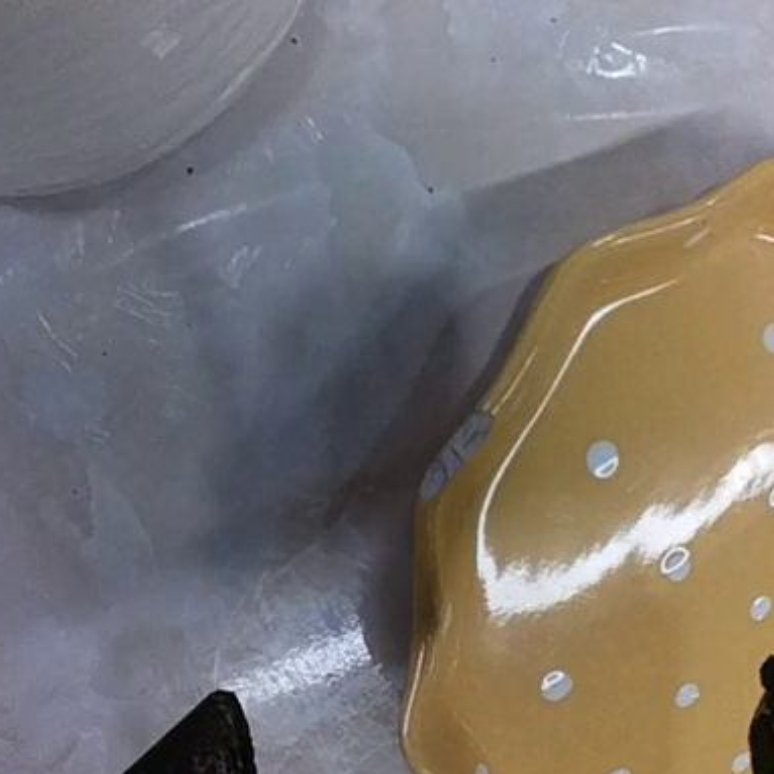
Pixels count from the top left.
### If I push the cream mug from its left side, will it move toward the centre or away from the centre of the photo?
Toward the centre

### Relative to the yellow plate at (742,447), is steering to the left a move toward or away from it?
Away from

### If you counted objects on each side of the photo's vertical midline, which side's count, left or right, would include the cream mug?
Left

